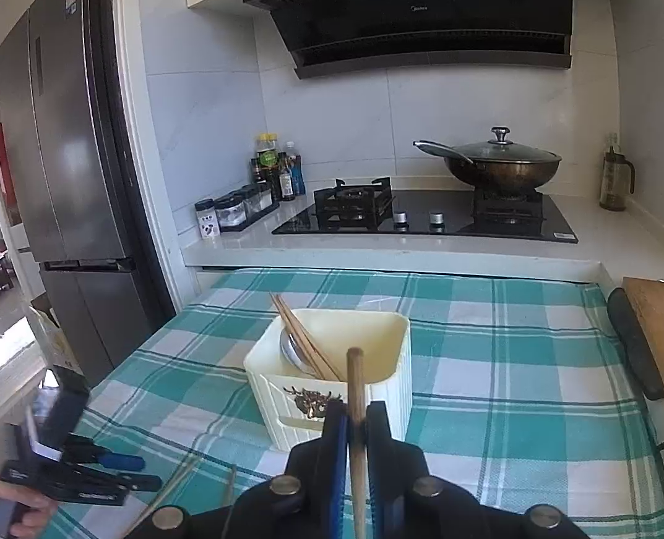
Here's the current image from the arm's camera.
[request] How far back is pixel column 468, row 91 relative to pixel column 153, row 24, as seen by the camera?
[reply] Roughly 29.1 centimetres.
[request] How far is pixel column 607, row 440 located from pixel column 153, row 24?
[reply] Roughly 127.4 centimetres.
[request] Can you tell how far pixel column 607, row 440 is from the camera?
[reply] Roughly 32.0 centimetres.
